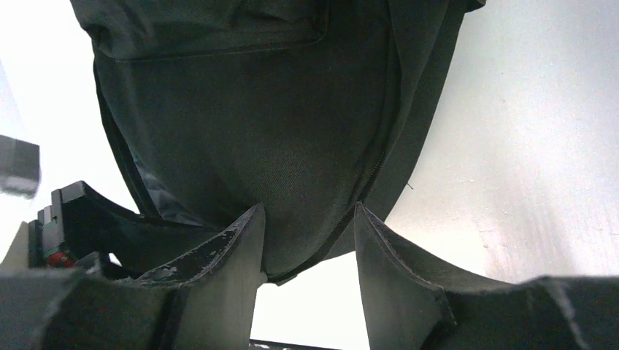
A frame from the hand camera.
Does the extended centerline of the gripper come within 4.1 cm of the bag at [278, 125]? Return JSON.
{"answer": true}
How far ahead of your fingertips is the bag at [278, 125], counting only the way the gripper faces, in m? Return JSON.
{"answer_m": 0.067}
